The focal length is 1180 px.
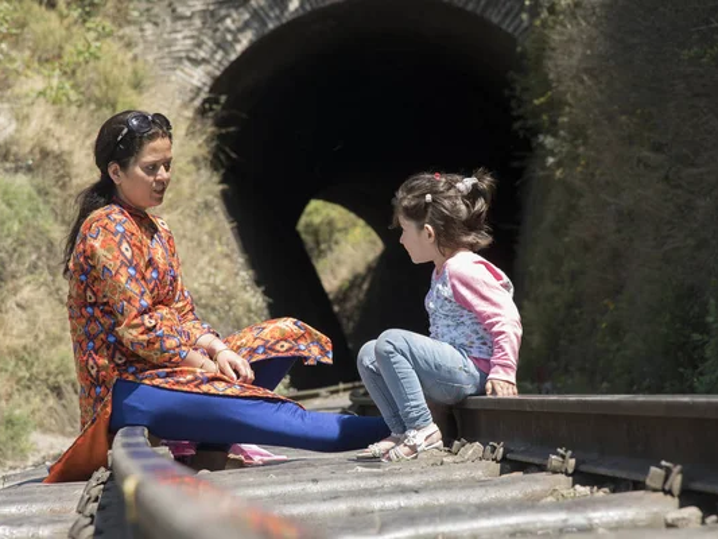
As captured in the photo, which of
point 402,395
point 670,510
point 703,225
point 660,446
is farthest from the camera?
point 703,225

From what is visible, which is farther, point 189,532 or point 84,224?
point 84,224

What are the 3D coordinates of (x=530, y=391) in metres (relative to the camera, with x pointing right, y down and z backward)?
(1.60, 1.14, -10.98)

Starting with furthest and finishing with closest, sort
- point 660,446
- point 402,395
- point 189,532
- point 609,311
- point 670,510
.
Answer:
point 609,311
point 402,395
point 660,446
point 670,510
point 189,532

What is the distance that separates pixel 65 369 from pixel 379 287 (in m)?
20.1

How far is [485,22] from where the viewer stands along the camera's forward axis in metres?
14.1

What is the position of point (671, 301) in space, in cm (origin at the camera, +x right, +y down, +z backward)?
(236, 24, -886)

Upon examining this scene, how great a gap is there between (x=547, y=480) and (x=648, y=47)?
7.28 metres

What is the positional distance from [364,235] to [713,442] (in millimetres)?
30555

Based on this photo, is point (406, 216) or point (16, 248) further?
point (16, 248)

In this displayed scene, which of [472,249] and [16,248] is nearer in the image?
[472,249]

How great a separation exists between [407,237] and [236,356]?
0.86 metres

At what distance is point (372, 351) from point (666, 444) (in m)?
1.72

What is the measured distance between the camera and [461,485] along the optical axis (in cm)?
319

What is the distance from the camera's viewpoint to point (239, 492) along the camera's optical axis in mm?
3347

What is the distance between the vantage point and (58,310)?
414 inches

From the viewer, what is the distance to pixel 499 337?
174 inches

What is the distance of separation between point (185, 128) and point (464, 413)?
9.85 m

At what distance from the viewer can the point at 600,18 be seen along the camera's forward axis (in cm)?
1087

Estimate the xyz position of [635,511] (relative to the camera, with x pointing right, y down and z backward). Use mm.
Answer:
(610, 534, -2593)

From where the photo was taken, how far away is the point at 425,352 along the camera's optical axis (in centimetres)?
439

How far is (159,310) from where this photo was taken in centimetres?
442

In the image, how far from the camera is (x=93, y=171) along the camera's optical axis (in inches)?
488
